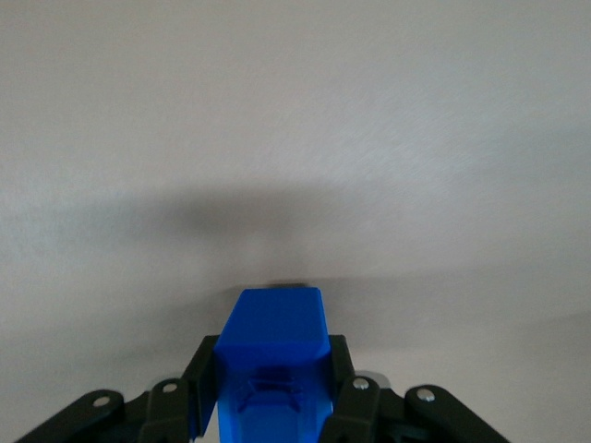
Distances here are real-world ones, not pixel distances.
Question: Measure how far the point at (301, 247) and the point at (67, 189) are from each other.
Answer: 0.151 metres

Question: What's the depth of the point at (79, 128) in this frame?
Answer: 0.218 metres

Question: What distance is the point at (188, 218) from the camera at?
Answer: 0.222 metres

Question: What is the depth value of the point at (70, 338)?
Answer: 0.229 metres

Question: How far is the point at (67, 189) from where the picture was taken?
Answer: 0.221 metres

